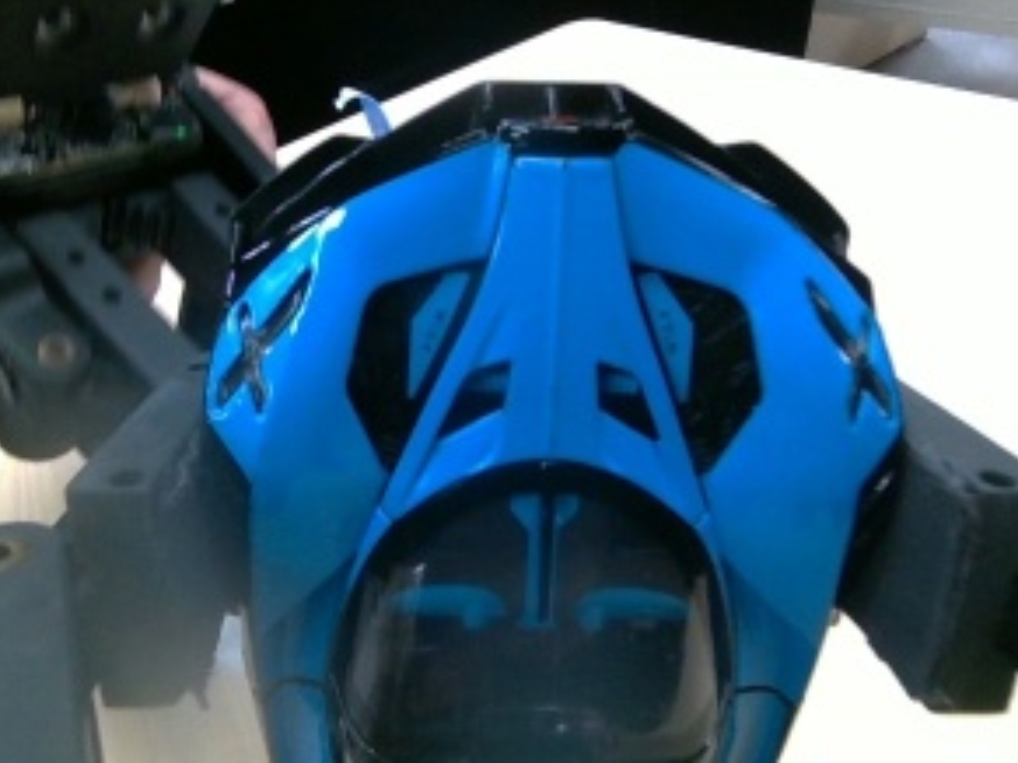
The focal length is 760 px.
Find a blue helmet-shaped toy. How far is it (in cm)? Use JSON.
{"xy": [550, 400], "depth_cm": 6.6}
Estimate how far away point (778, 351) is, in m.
0.067
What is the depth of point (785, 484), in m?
0.070
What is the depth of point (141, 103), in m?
0.150
